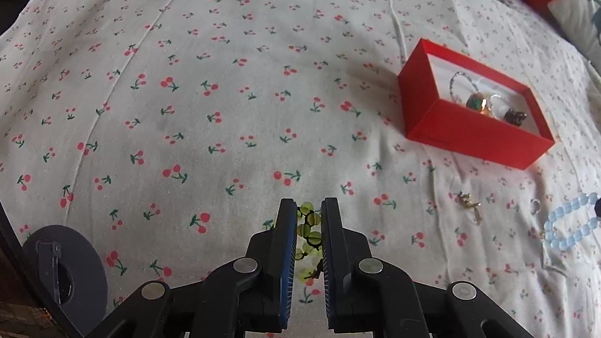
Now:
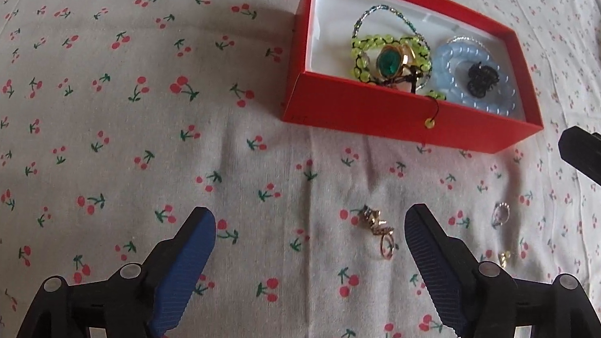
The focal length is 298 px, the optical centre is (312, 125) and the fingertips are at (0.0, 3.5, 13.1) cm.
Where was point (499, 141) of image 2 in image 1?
[528, 156]
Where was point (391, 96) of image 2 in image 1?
[485, 119]
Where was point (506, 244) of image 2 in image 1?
[541, 226]
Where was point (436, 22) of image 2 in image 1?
[484, 84]
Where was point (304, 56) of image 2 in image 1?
[438, 92]
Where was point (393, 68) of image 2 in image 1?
[477, 106]
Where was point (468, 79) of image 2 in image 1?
[505, 119]
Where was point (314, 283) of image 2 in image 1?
[444, 235]
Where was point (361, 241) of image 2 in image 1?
[462, 212]
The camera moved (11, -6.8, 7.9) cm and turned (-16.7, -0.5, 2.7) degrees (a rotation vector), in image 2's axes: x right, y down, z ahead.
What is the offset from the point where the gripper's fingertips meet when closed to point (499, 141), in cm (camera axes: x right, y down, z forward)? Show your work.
In image 1: (528, 156)
Lens distortion: noticeable, but triangulation still works here
Corrected for the turn = (528, 156) rotated by (16.7, 0.5, -2.7) degrees = (535, 58)
Parallax in y = 58 - 141 = -83 px
Pixels from centre = 58 - 125 = -67 px
Depth = (focal length × move down - pixels from centre × move ahead) / parallax = (298 × (-6.8) - (-67) × 7.9) / (-83) = (-2026.4 - (-529.3)) / (-83) = -1497.1 / (-83) = 18.0 cm
Right of the camera ≈ 13.1 cm
Down from the camera ≈ 1.2 cm
Offset = (right, down, depth) - fingertips = (13.1, 1.2, 18.0) - (0.0, 3.5, 13.1) = (13.1, -2.3, 4.9) cm
Between the fingers? no
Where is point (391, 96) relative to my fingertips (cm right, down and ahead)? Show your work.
In image 1: (485, 119)
Lens distortion: too large to triangulate
Depth by eye ≈ 14.7 cm
Right of the camera = (x - centre x) × depth / focal length = (391 - 312) × 14.7 / 298 = 3.9 cm
Down from the camera = (y - centre y) × depth / focal length = (96 - 125) × 14.7 / 298 = -1.4 cm
Offset = (right, down, depth) - fingertips = (3.9, -1.4, 14.7) - (0.0, 3.5, 13.1) = (3.9, -4.9, 1.6) cm
Between the fingers? no
